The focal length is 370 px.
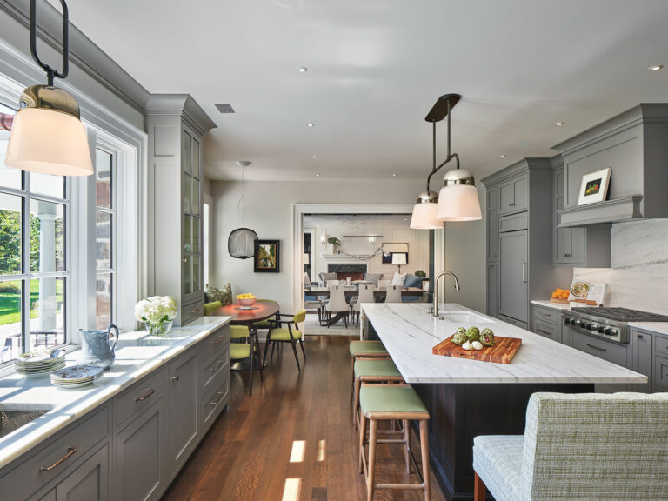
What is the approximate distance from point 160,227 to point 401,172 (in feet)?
12.1

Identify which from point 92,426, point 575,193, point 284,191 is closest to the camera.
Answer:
point 92,426

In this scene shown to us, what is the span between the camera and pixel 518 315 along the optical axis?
476 cm

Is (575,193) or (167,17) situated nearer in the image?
(167,17)

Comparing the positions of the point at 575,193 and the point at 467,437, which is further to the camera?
the point at 575,193

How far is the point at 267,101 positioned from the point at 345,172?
2.74 meters

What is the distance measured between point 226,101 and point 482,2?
1962 millimetres

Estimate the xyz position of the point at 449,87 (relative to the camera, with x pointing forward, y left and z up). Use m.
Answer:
(2.67, -0.83, 1.17)

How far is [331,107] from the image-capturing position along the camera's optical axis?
304 centimetres

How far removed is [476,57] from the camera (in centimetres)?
226

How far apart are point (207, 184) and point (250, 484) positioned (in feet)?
15.8

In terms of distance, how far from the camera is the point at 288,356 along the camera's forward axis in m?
5.22

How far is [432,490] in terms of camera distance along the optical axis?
2.16 meters

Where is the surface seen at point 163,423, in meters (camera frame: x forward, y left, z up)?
(2.05, 0.94, -0.95)

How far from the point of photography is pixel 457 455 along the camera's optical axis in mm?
2006

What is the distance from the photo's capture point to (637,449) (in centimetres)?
121

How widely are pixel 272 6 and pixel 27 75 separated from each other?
120 cm

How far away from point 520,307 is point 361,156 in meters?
2.78

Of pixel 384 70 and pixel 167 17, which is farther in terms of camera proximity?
pixel 384 70

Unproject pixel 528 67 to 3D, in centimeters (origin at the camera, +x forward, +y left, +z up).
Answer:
(237, -124, 117)

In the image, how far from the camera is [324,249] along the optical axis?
10.9 meters

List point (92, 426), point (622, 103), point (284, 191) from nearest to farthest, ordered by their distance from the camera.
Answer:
point (92, 426)
point (622, 103)
point (284, 191)

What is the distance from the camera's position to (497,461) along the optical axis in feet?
4.92
